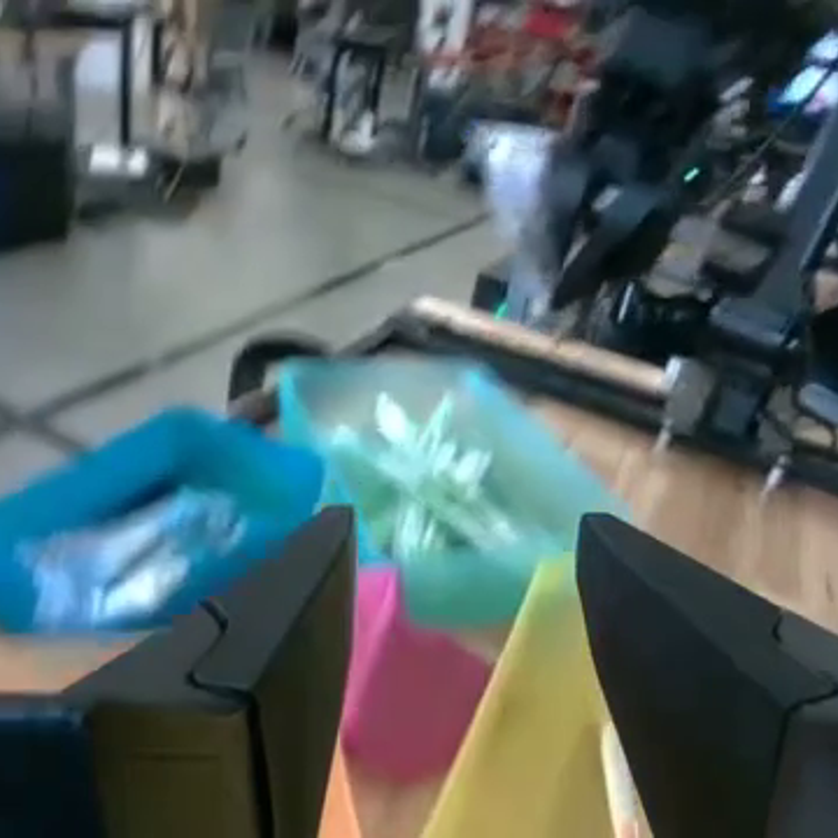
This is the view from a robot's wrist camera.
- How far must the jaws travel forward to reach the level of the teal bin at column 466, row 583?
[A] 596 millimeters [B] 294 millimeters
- [B]
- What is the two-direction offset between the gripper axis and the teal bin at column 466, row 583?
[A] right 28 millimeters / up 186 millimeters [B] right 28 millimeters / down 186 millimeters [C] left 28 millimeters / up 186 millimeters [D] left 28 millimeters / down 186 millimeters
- [B]
